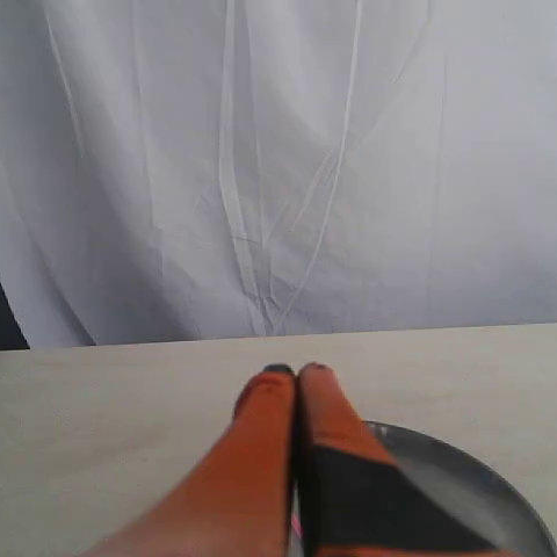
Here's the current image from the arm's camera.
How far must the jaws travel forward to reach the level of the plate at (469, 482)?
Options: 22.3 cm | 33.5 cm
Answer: 22.3 cm
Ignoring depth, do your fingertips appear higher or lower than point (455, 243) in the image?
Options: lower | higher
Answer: lower
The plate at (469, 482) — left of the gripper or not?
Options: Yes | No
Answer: No
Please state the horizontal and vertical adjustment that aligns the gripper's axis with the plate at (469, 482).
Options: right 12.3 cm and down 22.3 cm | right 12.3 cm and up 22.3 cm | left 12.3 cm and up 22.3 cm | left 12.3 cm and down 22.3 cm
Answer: right 12.3 cm and down 22.3 cm
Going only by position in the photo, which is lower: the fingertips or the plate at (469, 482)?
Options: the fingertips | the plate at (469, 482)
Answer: the plate at (469, 482)
